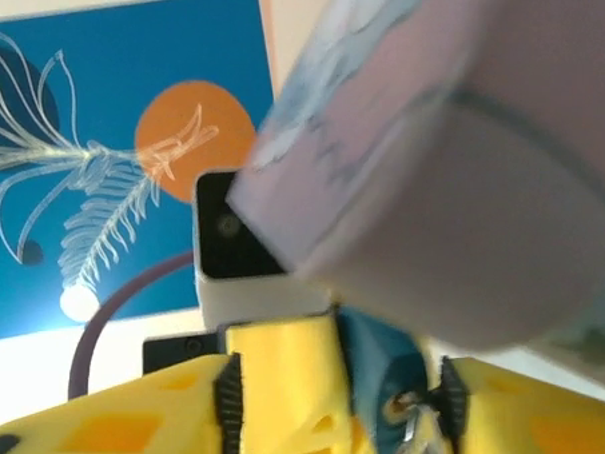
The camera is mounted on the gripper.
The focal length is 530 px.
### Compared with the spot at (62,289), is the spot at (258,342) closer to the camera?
Yes.

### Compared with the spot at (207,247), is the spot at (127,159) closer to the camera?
No.

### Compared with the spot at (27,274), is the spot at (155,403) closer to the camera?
Yes.

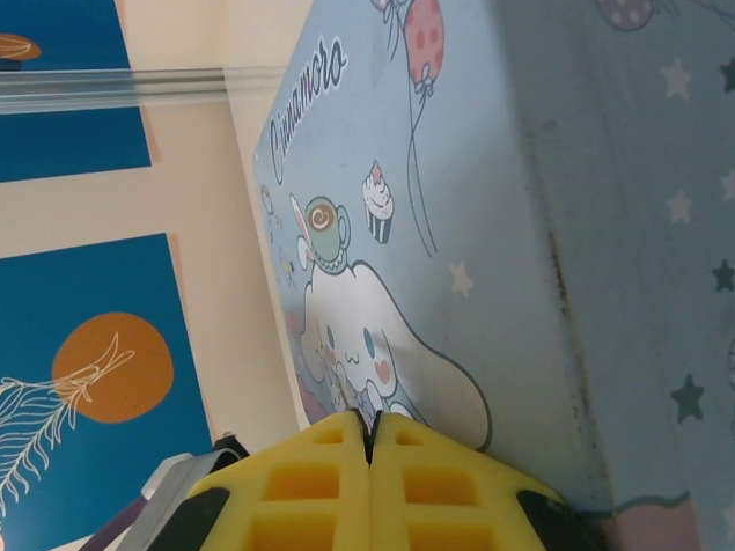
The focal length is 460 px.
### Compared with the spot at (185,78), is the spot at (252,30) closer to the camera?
Yes.

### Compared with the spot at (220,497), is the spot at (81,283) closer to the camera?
No.

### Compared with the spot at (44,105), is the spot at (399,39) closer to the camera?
Yes.

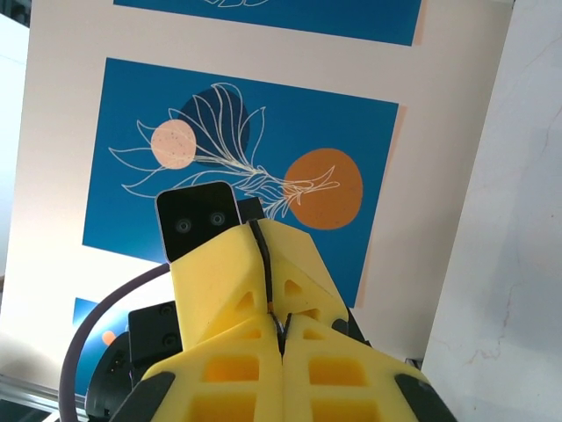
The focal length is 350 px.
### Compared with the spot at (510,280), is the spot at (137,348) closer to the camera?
Yes.

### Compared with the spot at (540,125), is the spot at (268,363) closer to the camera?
Yes.

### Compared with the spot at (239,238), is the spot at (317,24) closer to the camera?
No.

